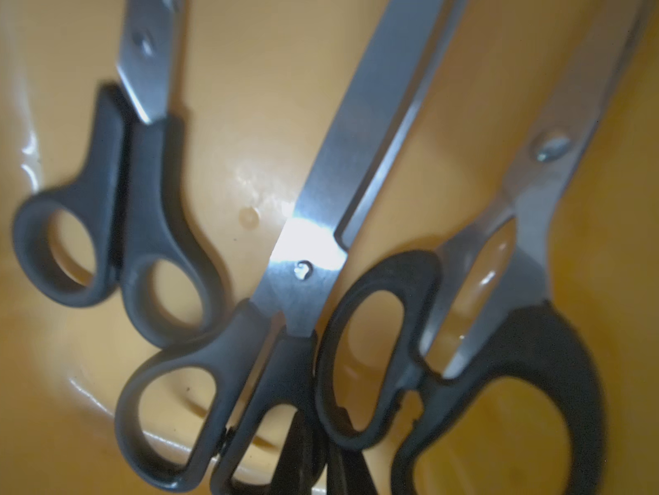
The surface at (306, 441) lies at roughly 7.5 cm from the camera.
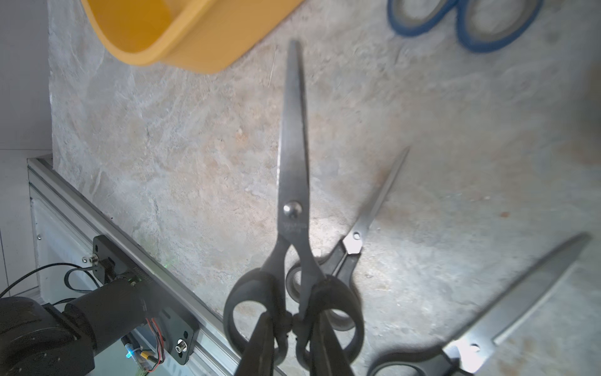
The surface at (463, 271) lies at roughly 13.3 cm from the camera.
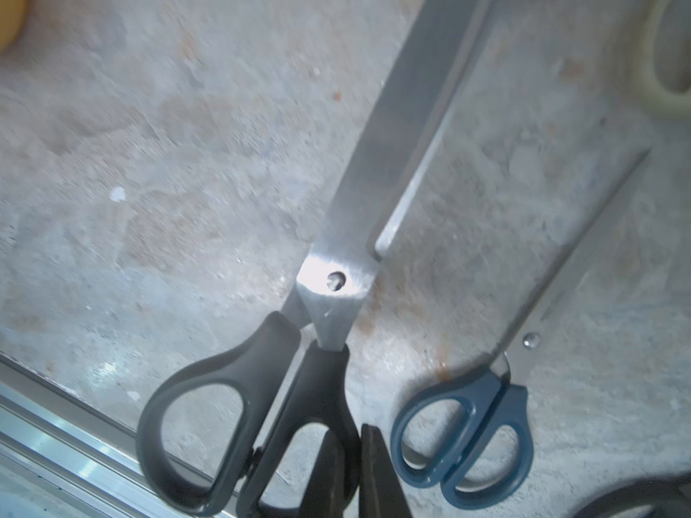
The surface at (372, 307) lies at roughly 14.0 cm from the camera.
